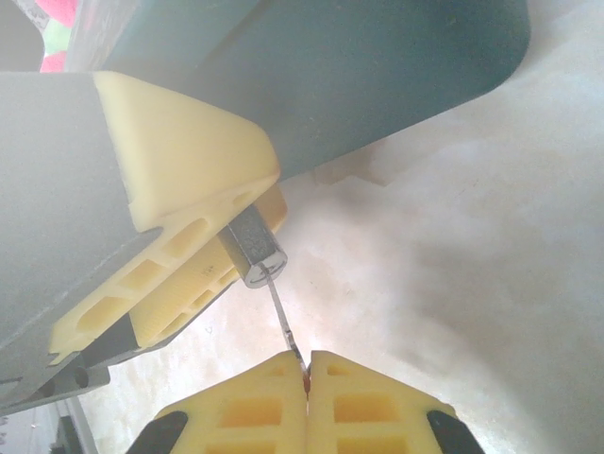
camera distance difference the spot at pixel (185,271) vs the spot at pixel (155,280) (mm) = 27
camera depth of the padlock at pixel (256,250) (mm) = 90
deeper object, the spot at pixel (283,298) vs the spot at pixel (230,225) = spot at pixel (283,298)
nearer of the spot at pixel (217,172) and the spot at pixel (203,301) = spot at pixel (217,172)
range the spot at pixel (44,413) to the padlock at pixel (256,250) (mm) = 638
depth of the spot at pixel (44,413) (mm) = 541
